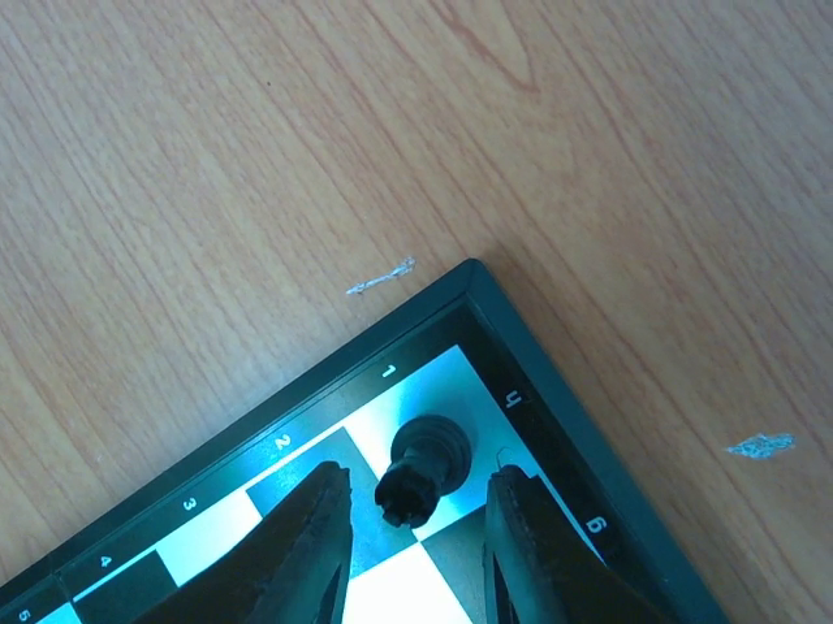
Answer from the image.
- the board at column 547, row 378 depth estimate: 108 mm
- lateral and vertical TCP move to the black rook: right by 0 mm, then up by 7 mm
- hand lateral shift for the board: right by 26 mm
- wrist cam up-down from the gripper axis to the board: up by 12 mm
